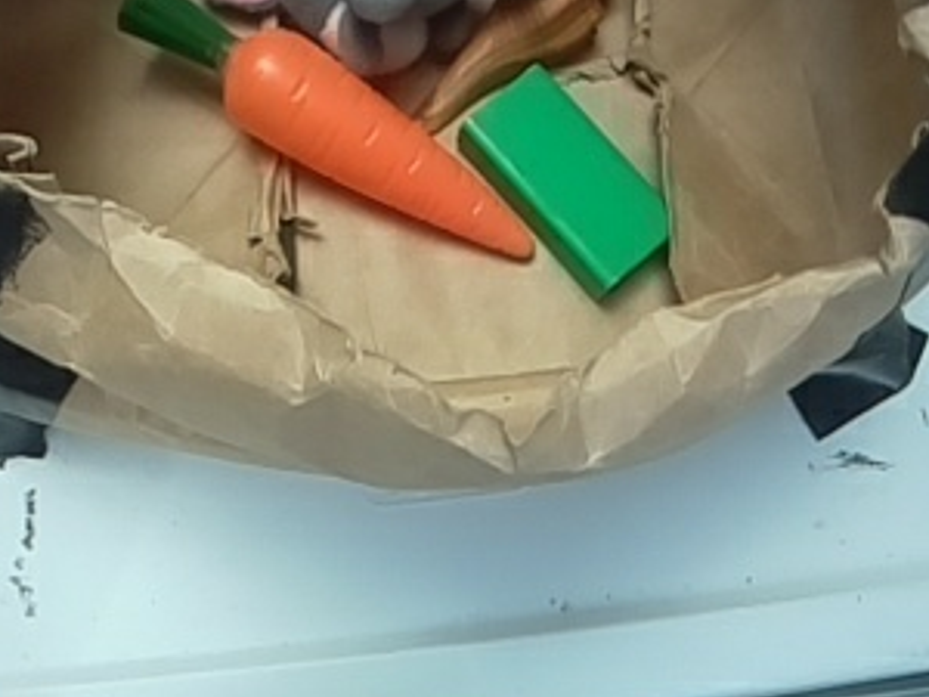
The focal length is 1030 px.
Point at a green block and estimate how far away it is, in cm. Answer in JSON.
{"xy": [571, 178], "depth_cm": 27.5}
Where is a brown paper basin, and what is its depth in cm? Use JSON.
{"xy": [326, 391], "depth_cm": 16.5}
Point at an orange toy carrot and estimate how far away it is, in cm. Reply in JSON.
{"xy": [363, 131], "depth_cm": 26.9}
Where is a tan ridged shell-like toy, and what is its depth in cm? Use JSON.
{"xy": [531, 17], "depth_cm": 27.6}
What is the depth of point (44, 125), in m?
0.301
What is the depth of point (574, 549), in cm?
28.3
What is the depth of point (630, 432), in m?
0.166
